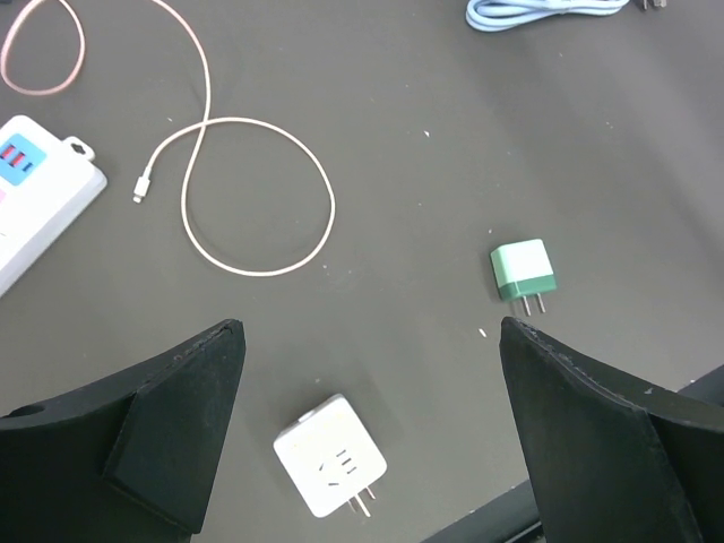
Reading the picture as a north-up map, is the small charger at (330, 457) further north than the power strip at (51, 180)?
Answer:
no
Which direction, left or right, do you sweep the power strip to get it closer to the gripper, as the camera sees it?
Answer:
right
If the wrist camera were rolled a half turn about its viewing axis before the shot, which side of the power strip would the green charger at (522, 265) appear on, right or left?
Answer:
left
Reading the image from its left edge, does the small charger at (330, 457) come later than the green charger at (522, 265)?
Answer:
no
When a scanner sweeps this picture from top to bottom, does it reach the small charger at (330, 457) earlier than the power strip?
Answer:
no
